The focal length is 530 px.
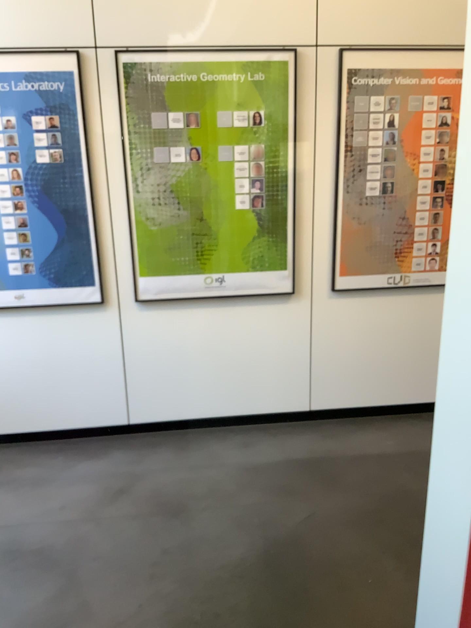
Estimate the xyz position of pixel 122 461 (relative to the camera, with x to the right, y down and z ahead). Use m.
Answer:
(-0.19, 0.26, 0.88)

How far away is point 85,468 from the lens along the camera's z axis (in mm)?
872

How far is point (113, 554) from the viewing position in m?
2.22

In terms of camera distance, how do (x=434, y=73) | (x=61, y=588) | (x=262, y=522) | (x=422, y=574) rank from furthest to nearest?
(x=434, y=73), (x=262, y=522), (x=61, y=588), (x=422, y=574)

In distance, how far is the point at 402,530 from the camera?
234cm

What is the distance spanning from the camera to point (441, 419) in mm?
1004

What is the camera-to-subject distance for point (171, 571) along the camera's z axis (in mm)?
2135

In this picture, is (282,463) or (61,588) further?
(282,463)

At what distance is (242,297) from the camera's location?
3014 mm

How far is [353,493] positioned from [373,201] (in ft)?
5.15

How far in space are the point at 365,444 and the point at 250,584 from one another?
1.24m

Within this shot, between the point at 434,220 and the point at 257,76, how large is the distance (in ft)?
4.25

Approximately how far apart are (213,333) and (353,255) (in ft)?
3.03

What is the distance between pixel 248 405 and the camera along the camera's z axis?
3229 millimetres

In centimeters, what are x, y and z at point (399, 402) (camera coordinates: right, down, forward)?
(106, 61, 338)

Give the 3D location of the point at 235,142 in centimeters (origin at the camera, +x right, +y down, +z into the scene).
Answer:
(1, -88, 282)

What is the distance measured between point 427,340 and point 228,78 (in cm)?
193

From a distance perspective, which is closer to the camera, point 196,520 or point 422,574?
point 422,574

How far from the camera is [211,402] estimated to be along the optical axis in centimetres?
314

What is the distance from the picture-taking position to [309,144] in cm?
287

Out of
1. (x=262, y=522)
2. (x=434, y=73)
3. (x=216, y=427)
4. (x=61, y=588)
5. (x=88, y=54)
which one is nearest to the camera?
(x=61, y=588)

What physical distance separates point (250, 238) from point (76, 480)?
2.21 metres

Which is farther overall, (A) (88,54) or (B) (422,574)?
(A) (88,54)
